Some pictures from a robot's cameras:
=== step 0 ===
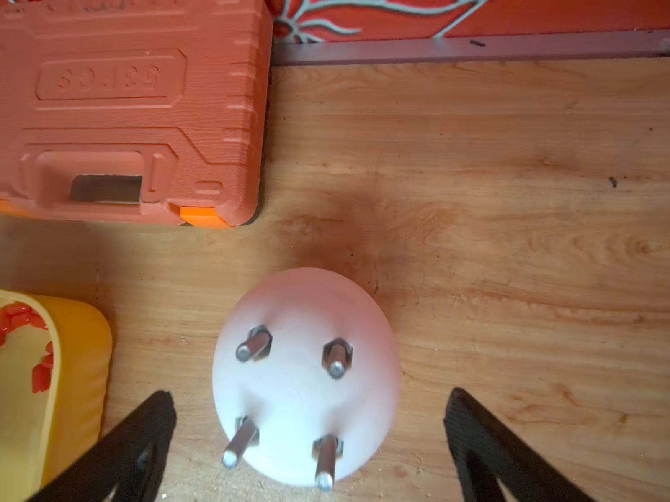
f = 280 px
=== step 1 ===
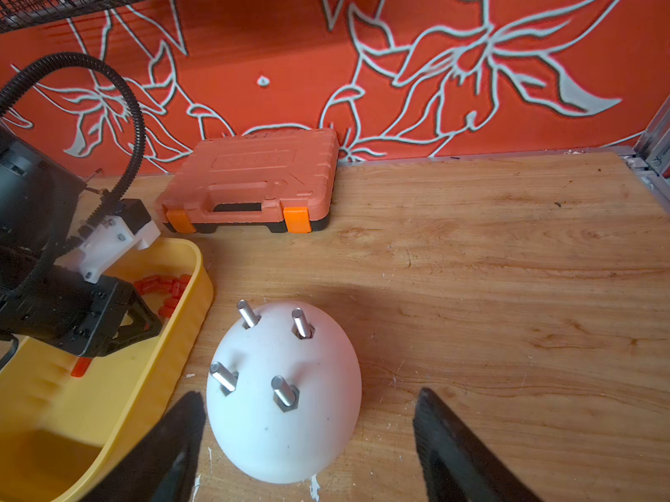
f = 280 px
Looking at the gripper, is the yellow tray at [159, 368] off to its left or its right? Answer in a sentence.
To reach the yellow tray at [159, 368], the hand has to go left.

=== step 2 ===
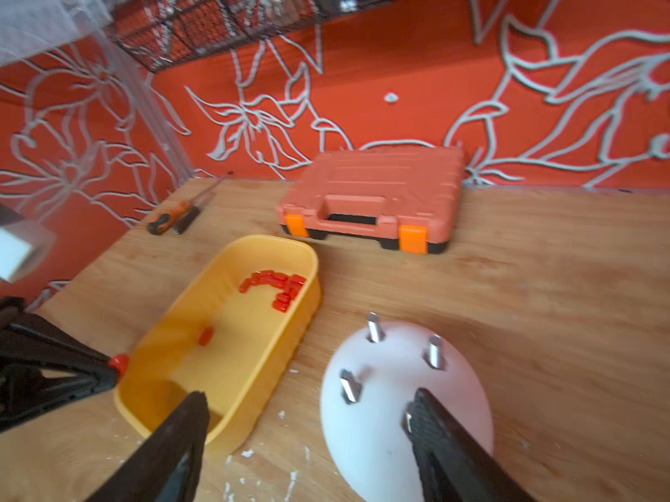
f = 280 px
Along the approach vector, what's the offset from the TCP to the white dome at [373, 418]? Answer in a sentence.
Ignoring sideways offset, the white dome at [373, 418] is ahead of the fingertips along the gripper's axis by 45 mm.

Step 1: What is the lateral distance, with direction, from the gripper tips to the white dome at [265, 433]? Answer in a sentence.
The off-center distance of the white dome at [265, 433] from the gripper centerline is 27 mm left.

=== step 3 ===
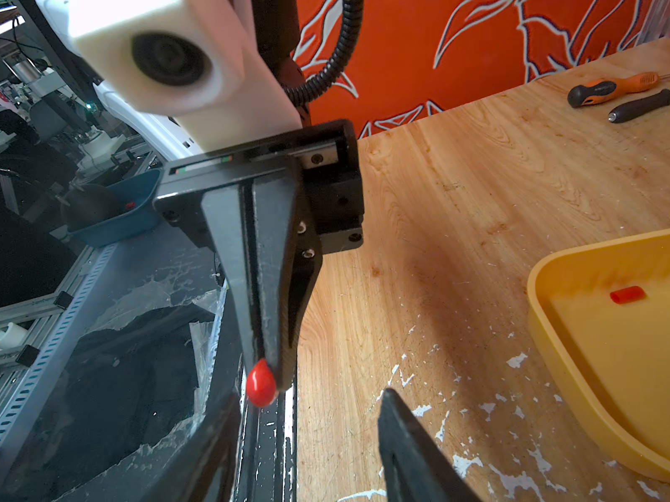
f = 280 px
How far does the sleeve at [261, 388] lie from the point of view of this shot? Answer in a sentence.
The sleeve at [261, 388] lies at roughly 95 mm from the camera.

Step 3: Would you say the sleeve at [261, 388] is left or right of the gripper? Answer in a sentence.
To center on the sleeve at [261, 388], the arm must translate left.

